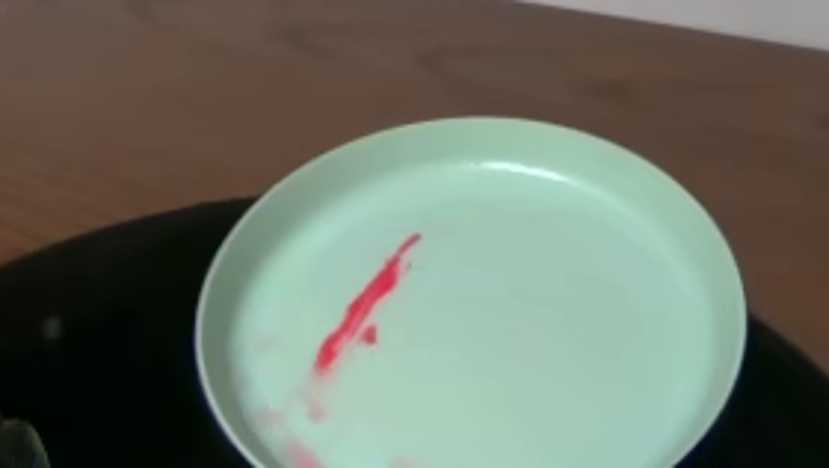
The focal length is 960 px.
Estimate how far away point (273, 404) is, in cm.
31.2
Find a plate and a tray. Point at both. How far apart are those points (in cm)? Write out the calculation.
Plate: pixel (478, 324), depth: about 34.3 cm
Tray: pixel (48, 345), depth: about 33.8 cm
Offset across the image: about 15.2 cm
Depth offset = 34.3 - 33.8 = 0.5 cm
Distance = sqrt(offset across the image^2 + depth offset^2) = sqrt(15.2^2 + 0.5^2) = 15.2 cm
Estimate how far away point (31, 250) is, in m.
0.40
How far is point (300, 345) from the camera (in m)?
0.33
